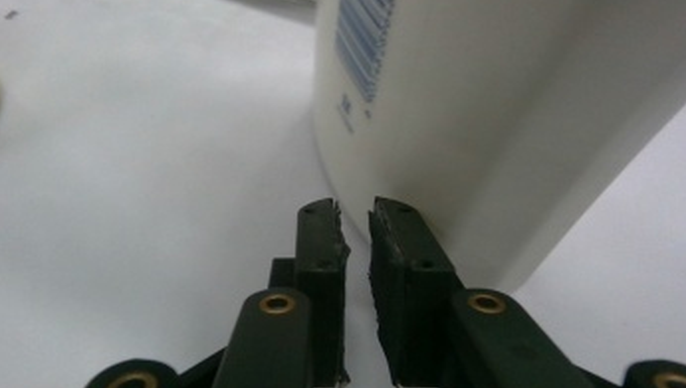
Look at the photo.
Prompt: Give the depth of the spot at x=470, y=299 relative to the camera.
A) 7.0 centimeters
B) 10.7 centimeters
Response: A

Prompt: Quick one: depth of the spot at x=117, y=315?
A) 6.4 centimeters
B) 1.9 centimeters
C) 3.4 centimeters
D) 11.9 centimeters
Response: D

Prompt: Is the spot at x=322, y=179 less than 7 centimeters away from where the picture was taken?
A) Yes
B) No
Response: B

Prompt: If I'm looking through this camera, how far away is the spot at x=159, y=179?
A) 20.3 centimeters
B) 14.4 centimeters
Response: B

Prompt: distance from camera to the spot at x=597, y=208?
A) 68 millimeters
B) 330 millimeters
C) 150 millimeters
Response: C

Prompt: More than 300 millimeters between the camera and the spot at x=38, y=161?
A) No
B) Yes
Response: A

